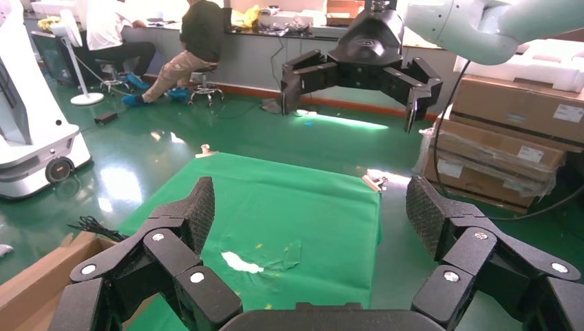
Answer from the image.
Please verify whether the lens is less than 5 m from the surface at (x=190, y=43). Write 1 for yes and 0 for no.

1

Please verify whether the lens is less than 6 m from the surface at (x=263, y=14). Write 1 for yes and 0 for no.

1

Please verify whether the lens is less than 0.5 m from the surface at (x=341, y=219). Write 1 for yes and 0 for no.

0

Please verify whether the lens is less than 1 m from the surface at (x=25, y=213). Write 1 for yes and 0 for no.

0

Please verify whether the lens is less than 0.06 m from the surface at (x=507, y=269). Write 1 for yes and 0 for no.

0

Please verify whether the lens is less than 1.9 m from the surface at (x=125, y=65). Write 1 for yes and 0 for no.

0

